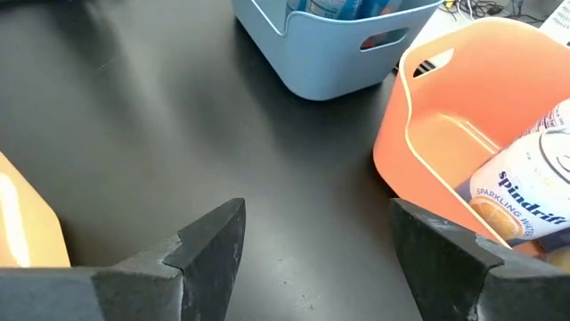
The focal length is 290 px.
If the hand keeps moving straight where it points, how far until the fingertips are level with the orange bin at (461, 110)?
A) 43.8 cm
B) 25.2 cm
B) 25.2 cm
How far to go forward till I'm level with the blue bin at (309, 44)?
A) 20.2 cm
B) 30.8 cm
A) 20.2 cm
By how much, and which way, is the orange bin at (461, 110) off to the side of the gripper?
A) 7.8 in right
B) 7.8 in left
A) 7.8 in right
